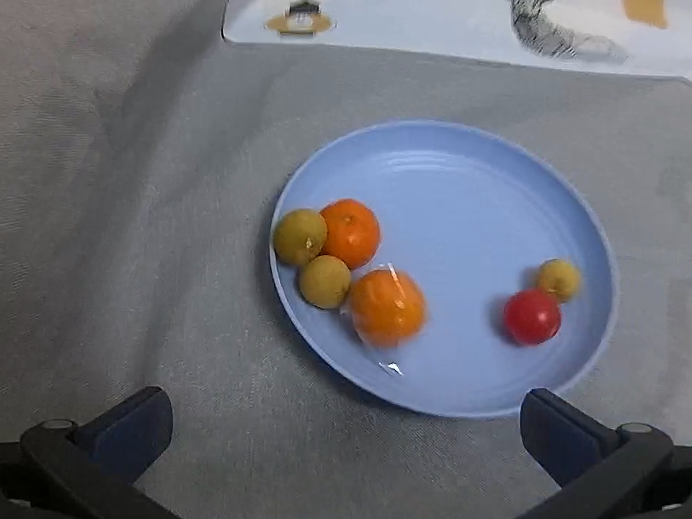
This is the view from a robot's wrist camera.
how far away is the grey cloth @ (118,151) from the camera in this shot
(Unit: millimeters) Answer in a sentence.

From the viewpoint of this photo, the grey cloth @ (118,151) is 263 millimeters away.

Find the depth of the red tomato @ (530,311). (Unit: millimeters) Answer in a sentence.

Looking through the camera, the red tomato @ (530,311) is about 268 millimeters away.

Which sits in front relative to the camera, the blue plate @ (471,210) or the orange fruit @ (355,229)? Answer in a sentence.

Comparing how far the blue plate @ (471,210) and the orange fruit @ (355,229) are from the camera, the nearer is the orange fruit.

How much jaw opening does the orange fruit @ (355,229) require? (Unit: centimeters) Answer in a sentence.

Edge to edge, the orange fruit @ (355,229) spans 2.9 centimeters.

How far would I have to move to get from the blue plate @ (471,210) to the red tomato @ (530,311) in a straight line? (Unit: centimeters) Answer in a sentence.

The Euclidean distance from the blue plate @ (471,210) to the red tomato @ (530,311) measures 8.5 centimeters.

